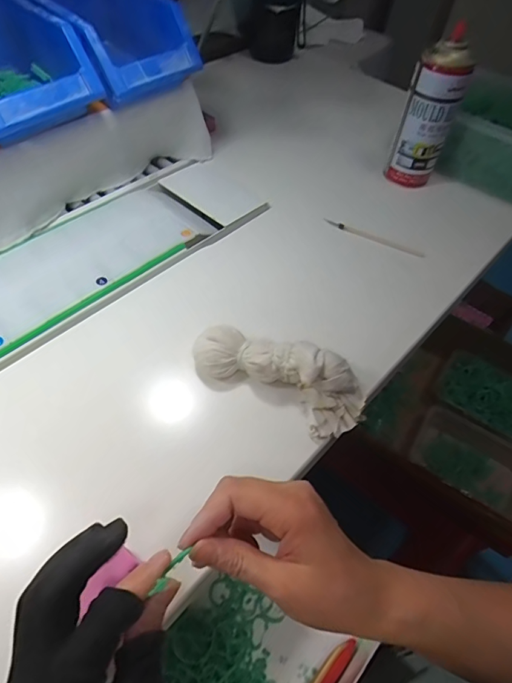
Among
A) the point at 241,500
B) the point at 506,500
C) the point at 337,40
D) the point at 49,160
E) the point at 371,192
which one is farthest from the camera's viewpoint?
the point at 337,40

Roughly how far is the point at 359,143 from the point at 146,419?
0.559m

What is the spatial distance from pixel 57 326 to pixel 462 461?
1.935 ft

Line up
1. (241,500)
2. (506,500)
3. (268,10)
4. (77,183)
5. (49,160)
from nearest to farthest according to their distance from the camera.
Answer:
1. (241,500)
2. (49,160)
3. (77,183)
4. (506,500)
5. (268,10)

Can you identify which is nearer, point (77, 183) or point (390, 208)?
point (77, 183)

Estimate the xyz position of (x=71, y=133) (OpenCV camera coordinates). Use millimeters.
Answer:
(-199, -224, 482)

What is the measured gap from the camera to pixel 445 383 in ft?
2.322

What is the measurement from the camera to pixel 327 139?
734 mm

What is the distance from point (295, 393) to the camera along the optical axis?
40.2cm

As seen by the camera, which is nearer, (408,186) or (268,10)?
(408,186)

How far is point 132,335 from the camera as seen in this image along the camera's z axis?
2.424 ft

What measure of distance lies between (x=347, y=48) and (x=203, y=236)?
0.839 m

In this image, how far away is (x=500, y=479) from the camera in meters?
0.648

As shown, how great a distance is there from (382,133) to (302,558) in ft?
1.918

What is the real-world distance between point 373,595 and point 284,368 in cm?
18.4

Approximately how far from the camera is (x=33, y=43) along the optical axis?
18.37 inches

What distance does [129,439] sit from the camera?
75.3cm

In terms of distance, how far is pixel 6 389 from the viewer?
2.175 ft

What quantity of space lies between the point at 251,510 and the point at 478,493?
20.12 inches

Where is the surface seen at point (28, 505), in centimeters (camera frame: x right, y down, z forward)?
(-33.9, 24.5, 66.6)

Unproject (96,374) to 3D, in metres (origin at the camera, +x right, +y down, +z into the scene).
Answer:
(-0.260, 0.054, 0.729)

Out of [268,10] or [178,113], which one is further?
[268,10]

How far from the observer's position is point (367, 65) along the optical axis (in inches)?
41.07
